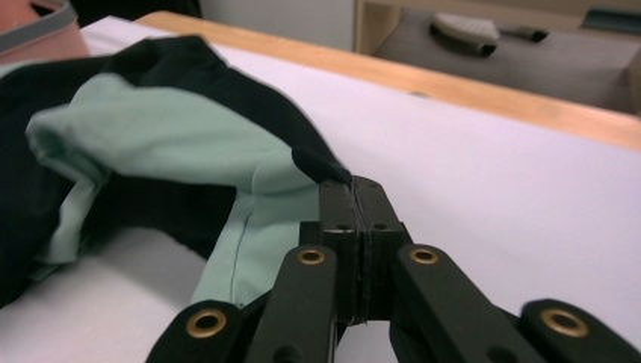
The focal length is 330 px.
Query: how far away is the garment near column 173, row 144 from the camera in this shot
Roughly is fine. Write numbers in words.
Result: One hundred seventy-two millimetres
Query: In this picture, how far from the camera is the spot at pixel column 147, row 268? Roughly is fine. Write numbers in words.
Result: Two hundred forty-three millimetres
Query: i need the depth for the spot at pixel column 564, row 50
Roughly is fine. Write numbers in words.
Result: One thousand six hundred fifty-four millimetres
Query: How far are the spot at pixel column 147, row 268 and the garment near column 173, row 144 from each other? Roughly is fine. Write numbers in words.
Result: One hundred twenty-one millimetres
